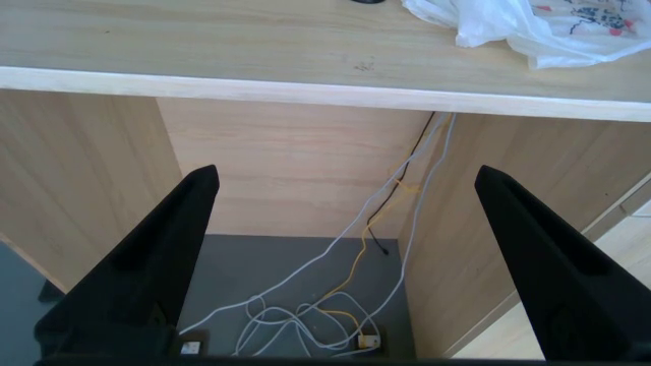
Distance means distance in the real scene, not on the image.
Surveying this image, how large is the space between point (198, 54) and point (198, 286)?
0.989 meters

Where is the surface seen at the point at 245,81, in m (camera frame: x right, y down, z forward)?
(-0.060, -0.087, 0.263)

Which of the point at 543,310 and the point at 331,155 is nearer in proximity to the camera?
the point at 543,310

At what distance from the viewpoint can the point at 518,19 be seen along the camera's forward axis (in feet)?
0.937

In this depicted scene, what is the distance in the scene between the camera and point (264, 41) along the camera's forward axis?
0.972 feet

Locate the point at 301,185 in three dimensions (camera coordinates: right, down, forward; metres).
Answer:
(-0.063, -0.019, 1.047)

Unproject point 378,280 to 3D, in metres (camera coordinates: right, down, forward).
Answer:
(0.198, 0.306, 1.156)

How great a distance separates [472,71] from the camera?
11.50 inches

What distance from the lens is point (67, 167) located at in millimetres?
537

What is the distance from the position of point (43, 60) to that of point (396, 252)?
1120mm

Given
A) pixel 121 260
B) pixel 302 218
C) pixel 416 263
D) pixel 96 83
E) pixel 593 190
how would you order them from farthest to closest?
pixel 302 218, pixel 416 263, pixel 593 190, pixel 96 83, pixel 121 260

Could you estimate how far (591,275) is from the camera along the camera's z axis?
84 millimetres

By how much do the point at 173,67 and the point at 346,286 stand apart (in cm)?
98.8

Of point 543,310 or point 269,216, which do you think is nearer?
point 543,310

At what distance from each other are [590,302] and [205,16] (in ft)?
1.155

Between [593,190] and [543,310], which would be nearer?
[543,310]

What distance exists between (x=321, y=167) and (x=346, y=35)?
0.681m

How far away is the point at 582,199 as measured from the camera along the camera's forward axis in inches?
17.44

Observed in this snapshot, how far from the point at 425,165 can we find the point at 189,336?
880 mm

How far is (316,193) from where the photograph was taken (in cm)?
107.6

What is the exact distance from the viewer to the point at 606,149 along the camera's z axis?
16.14 inches

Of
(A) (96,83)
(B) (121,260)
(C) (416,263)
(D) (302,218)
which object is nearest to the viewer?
(B) (121,260)

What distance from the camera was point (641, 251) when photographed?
1.448 ft
